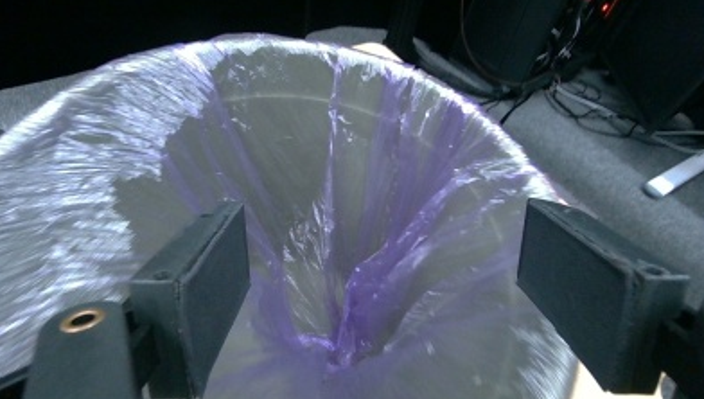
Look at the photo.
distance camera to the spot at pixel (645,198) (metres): 1.40
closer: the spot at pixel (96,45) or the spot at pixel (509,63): spot at pixel (96,45)
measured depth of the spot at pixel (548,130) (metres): 1.57
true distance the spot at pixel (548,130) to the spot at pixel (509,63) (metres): 0.32
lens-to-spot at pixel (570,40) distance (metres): 1.61
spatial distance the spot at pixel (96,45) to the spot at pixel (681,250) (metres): 1.82
